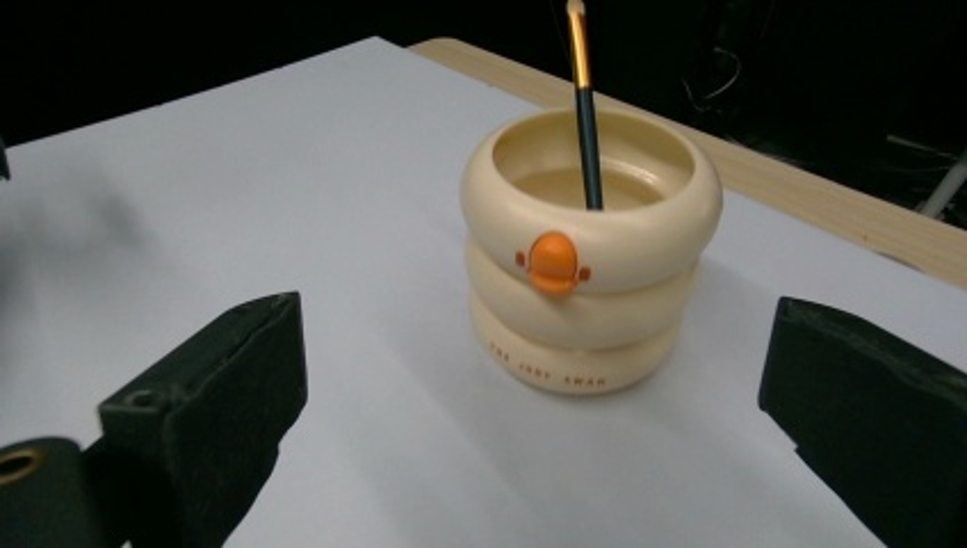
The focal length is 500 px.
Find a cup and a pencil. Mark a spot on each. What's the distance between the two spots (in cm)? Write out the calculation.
Cup: pixel (582, 275), depth ≈ 16.8 cm
Pencil: pixel (591, 147), depth ≈ 19.9 cm
Offset across the image ≈ 5.2 cm
Depth offset = 19.9 - 16.8 = 3.1 cm
Distance = √(offset across the image² + depth offset²) = √(5.2² + 3.1²) = 6.1 cm
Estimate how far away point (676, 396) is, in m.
0.22
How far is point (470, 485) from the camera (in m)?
0.20
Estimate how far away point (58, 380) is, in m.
0.25
